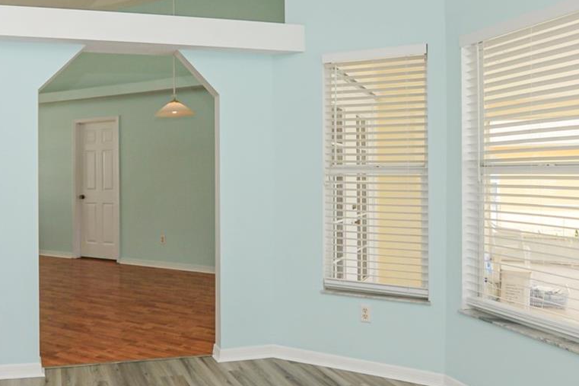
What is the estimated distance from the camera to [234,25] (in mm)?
4235

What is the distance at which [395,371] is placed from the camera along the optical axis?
4.24 m

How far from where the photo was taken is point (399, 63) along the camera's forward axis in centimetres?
424

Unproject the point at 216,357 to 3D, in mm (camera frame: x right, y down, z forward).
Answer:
(-563, 1209, 4443)

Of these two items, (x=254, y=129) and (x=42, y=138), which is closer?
(x=254, y=129)

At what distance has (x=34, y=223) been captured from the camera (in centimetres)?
391

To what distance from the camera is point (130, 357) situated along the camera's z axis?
4.41 meters

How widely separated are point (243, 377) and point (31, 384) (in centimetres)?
141

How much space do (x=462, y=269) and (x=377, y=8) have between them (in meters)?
1.81

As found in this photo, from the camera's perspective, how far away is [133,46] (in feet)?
13.3

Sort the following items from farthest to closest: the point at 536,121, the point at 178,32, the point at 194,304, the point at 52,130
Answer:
the point at 52,130 → the point at 194,304 → the point at 178,32 → the point at 536,121

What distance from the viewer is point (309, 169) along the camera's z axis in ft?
14.6

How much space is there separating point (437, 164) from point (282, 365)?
1758 mm

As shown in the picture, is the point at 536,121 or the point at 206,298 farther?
the point at 206,298

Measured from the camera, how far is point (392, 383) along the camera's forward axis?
4149 mm

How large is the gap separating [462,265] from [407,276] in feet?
1.41

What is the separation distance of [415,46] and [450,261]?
1.43m

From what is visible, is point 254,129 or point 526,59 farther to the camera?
point 254,129

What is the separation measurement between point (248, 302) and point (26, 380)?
5.45 feet

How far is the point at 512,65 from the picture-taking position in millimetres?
3613

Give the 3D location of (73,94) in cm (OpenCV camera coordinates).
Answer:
(-341, -156, 887)

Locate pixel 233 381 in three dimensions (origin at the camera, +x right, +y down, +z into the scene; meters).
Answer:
(-0.40, 1.24, 4.00)

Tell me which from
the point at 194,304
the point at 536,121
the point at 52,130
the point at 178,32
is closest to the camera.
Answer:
the point at 536,121
